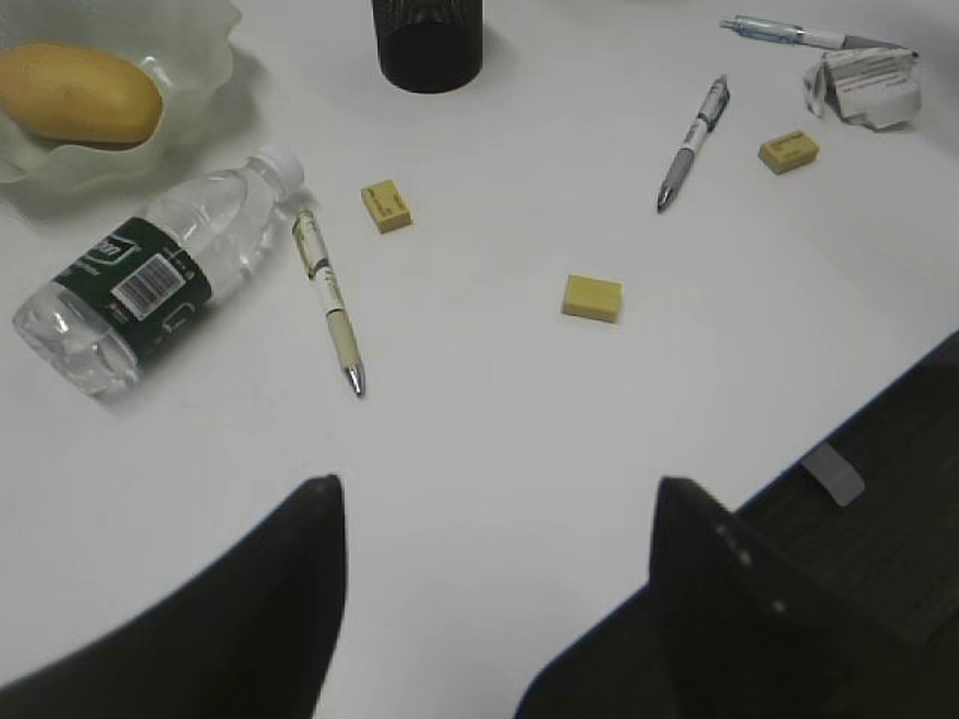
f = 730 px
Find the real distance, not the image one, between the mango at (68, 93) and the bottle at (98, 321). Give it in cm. 19.2
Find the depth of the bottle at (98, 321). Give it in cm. 36.1
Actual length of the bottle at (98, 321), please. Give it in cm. 17.4
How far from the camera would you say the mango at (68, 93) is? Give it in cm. 46.5
